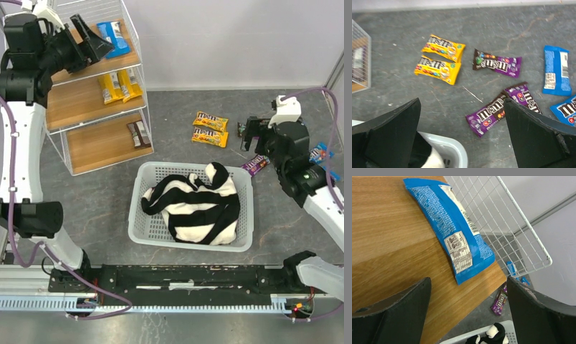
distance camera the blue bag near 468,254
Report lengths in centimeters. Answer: 17.3
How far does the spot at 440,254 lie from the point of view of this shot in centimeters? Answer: 17.5
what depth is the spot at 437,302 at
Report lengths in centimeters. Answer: 15.3
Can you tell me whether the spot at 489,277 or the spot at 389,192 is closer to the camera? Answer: spot at 389,192
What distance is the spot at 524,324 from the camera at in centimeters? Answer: 9.8
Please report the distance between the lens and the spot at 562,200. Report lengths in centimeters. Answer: 75.7
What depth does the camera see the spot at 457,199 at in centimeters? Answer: 19.3
